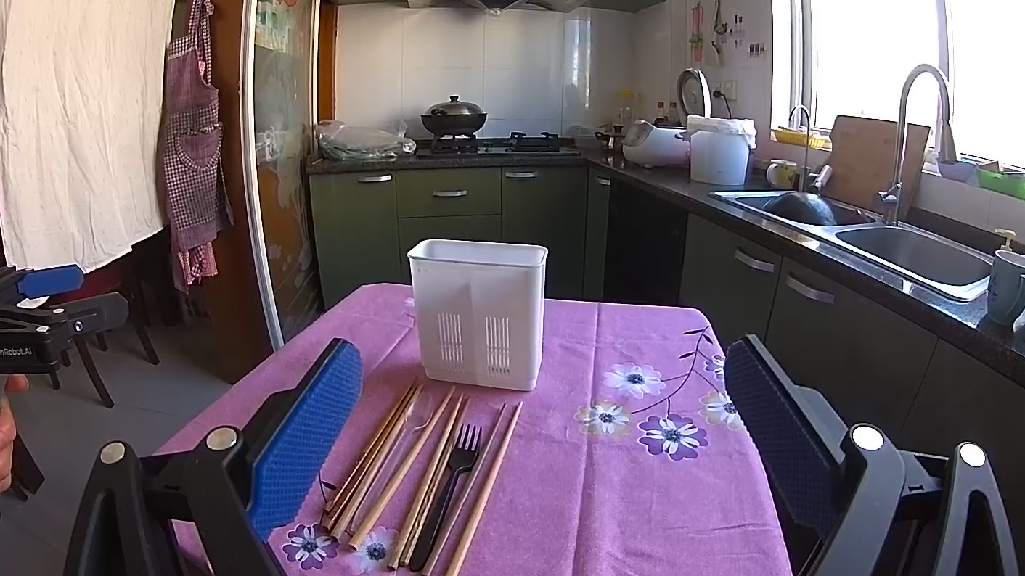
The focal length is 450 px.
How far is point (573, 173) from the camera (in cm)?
203.0
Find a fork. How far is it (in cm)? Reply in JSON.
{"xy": [467, 451], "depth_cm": 37.9}
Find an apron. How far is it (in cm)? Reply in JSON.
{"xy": [197, 205], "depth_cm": 114.1}
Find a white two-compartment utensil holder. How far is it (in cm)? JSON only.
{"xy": [478, 297], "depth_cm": 45.3}
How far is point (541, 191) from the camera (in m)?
2.02
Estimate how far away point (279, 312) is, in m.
1.42
